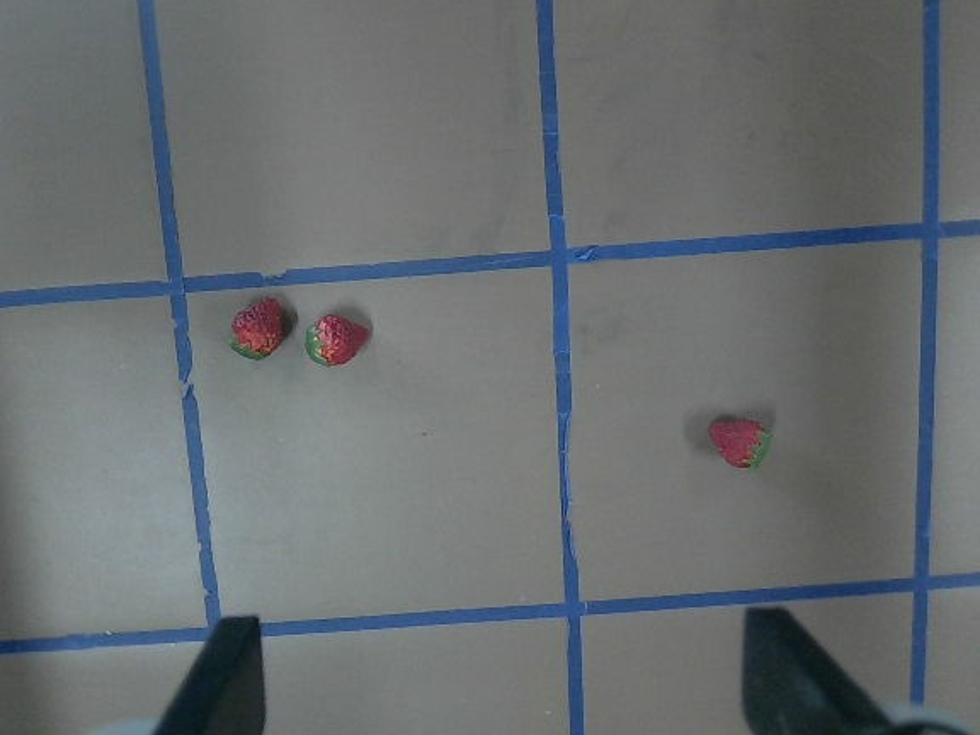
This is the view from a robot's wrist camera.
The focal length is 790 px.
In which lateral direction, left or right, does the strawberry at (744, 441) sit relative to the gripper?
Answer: Right
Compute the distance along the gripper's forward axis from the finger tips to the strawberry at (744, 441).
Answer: 33.1 centimetres
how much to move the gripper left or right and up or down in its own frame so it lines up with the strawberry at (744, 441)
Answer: 17.5 centimetres to the right, then 3.6 centimetres down
